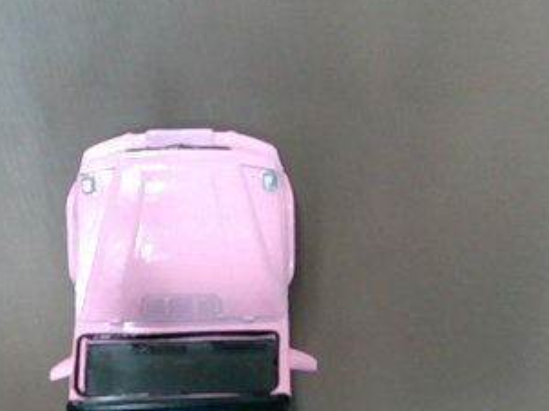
The distance between the lens and the pink jeep toy located at <178, 212> is 5.6 in.
The width across the pink jeep toy located at <178, 212> works out to 1.9 in.
